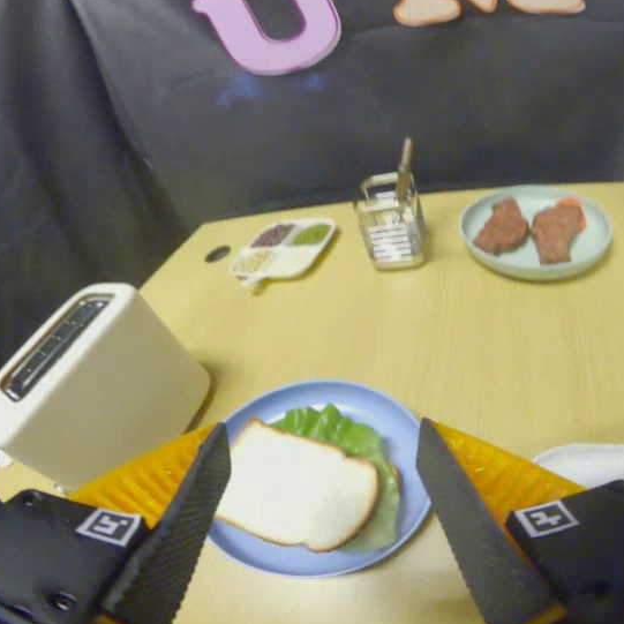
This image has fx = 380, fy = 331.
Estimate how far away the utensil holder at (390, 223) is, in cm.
48.4
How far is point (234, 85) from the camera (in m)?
0.674
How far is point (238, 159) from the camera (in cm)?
79.8
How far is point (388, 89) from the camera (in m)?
0.603
